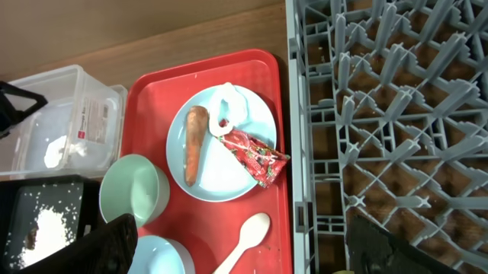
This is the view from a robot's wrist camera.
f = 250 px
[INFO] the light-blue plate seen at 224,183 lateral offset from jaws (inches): 1.1 to the left
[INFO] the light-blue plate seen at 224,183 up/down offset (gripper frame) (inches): 5.9 down
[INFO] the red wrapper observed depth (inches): 13.4
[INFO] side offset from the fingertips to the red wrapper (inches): 1.1 to the right
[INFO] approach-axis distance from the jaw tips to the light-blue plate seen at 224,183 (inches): 9.6
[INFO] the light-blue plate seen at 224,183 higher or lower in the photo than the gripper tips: higher
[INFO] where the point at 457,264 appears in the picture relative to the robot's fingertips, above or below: below
